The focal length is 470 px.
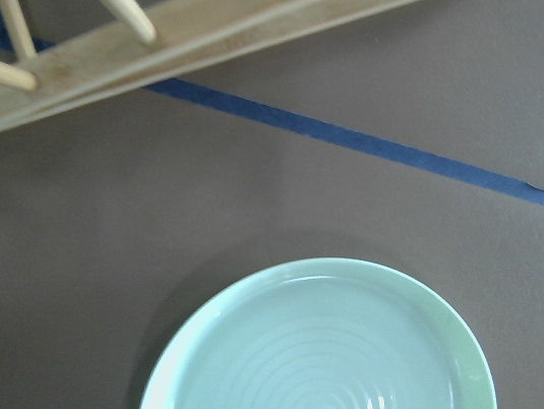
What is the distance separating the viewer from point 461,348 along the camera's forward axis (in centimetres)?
25.5

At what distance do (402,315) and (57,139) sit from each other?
0.675 ft

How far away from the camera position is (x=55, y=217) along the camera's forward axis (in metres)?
0.245

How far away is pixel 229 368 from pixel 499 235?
169 mm

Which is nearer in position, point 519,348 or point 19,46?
point 19,46

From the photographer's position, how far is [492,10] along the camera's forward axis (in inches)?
10.33

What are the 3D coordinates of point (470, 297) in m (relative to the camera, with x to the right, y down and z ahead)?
(0.113, 0.053, 0.267)

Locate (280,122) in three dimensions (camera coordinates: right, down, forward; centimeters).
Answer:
(0.4, -4.4, 25.5)

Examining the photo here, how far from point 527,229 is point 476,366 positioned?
0.273 feet

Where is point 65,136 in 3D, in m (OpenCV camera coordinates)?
(-0.107, -0.035, 0.247)

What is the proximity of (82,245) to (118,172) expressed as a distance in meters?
0.043

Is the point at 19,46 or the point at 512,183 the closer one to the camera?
the point at 19,46

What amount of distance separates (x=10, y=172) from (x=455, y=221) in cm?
23.9

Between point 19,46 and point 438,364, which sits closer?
point 19,46

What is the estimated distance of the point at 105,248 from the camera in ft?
0.819

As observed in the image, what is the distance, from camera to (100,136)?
0.248m

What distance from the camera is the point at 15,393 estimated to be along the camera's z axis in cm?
24.7

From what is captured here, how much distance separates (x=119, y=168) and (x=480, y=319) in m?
0.218

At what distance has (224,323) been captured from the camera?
0.251 meters

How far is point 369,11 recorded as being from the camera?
0.820 ft

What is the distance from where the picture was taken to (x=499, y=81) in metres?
0.264
